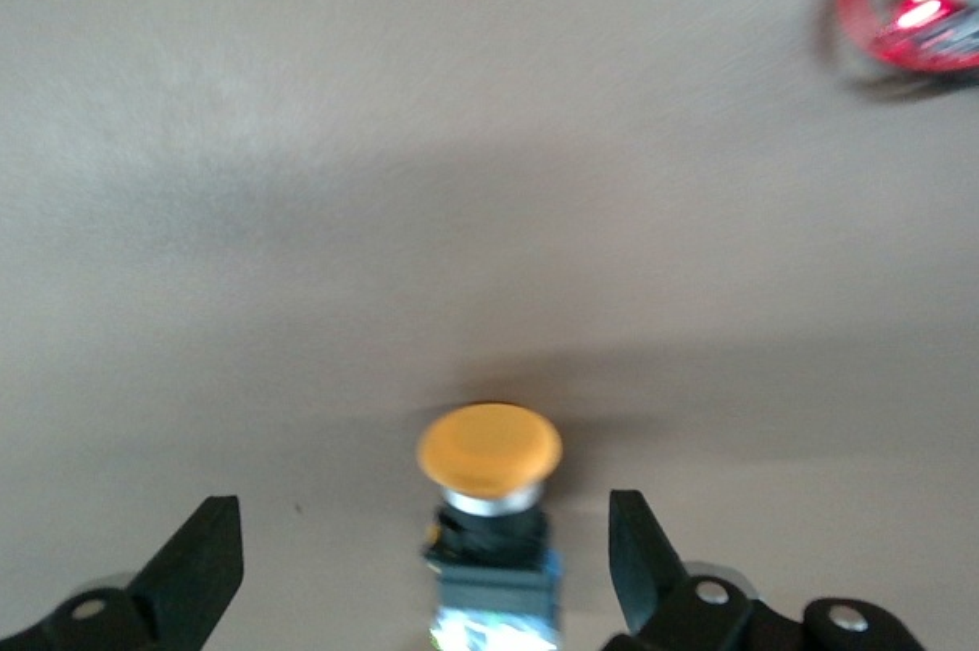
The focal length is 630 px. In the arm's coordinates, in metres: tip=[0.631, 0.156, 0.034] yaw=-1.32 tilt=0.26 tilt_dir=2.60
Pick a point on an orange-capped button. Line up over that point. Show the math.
Orange-capped button: pixel (492, 453)
Where the gripper would land: (438, 482)
Offset right in the image ~ 0.014 m
Offset up in the image ~ 0.008 m
Image right, in the arm's axes = (cos(yaw), sin(yaw)) = (cos(-1.32), sin(-1.32)) = (0.248, -0.969)
Image up, in the arm's axes = (-sin(yaw), cos(yaw)) = (0.969, 0.248)
Move = offset right * image right + offset up * image up = 0.014 * (0.248, -0.969) + 0.008 * (0.969, 0.248) = (0.011, -0.012) m
Target = tip + move = (0.631, 0.156) + (0.011, -0.012) = (0.642, 0.144) m
Length of the move = sqrt(0.011**2 + (-0.012)**2) = 0.016 m
Lined up before the move (within 0.02 m)? 0.016 < 0.02, so yes
